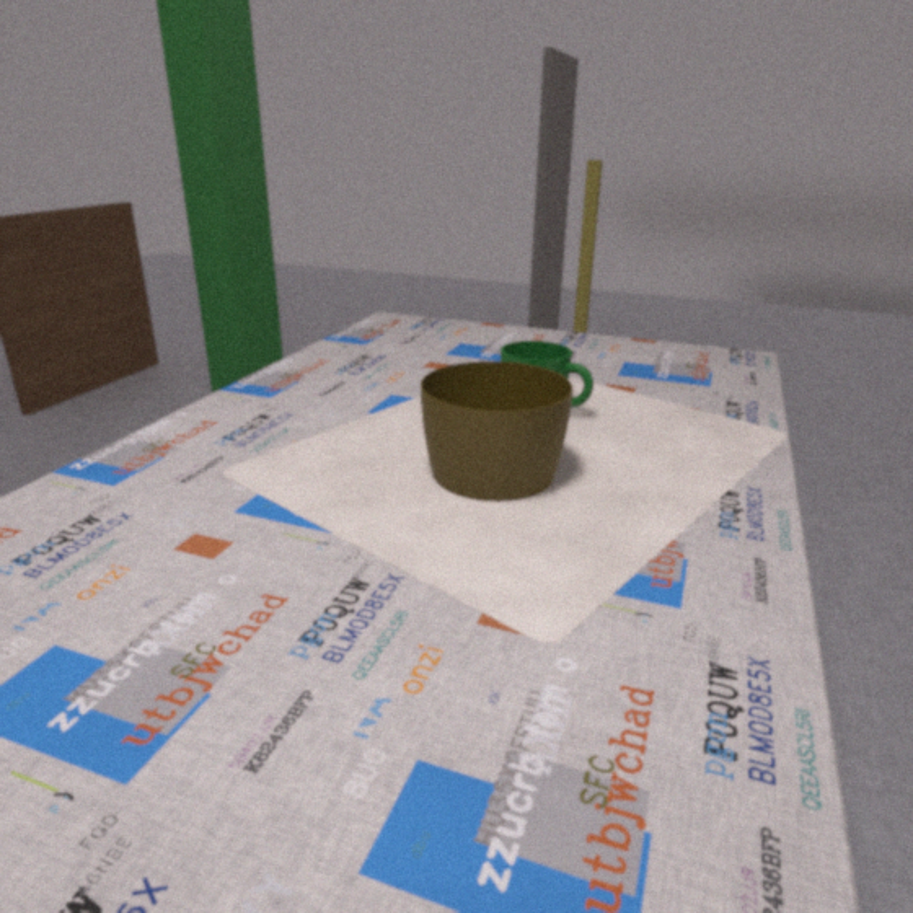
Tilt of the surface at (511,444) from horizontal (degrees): 85 deg
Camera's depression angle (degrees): 25 deg
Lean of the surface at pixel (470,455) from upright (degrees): 7 deg
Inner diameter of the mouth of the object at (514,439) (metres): 0.12 m
